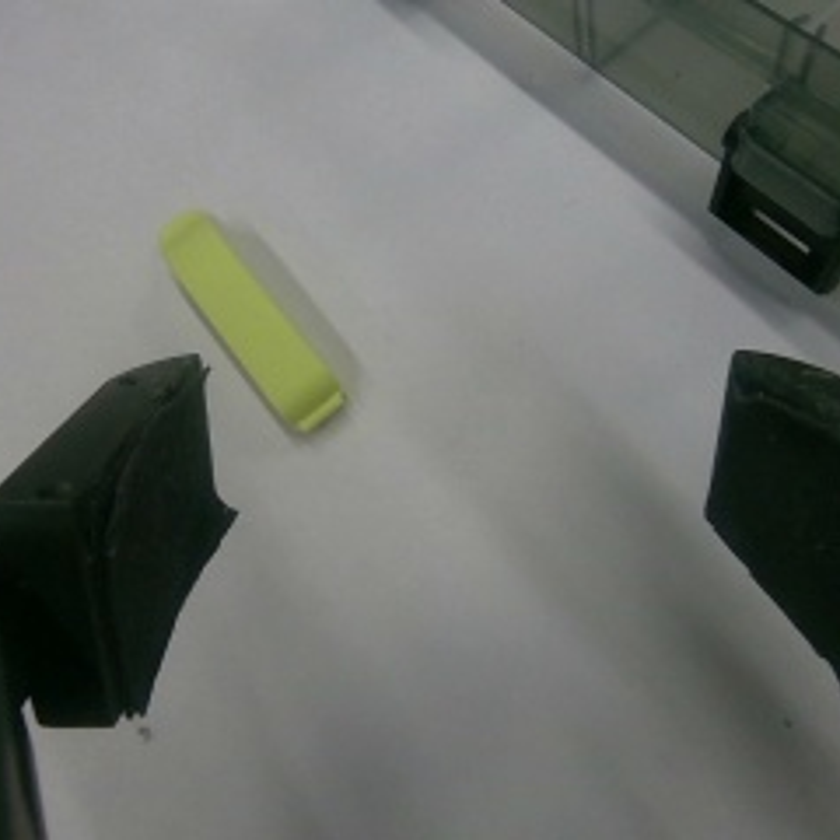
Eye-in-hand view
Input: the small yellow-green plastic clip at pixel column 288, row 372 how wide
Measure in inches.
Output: Somewhere near 0.5 in.
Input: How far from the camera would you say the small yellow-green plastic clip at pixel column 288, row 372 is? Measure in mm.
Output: Roughly 151 mm from the viewpoint.
